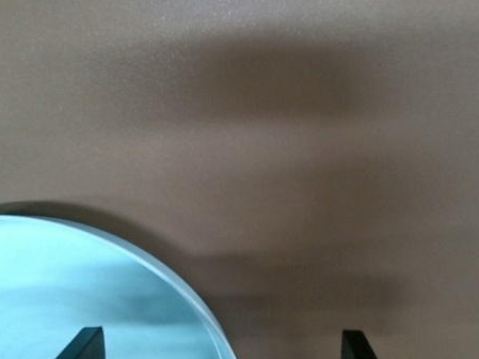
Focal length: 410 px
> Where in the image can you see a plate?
(49, 339)
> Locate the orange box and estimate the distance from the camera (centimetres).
This image doesn't seem to have an orange box in it.
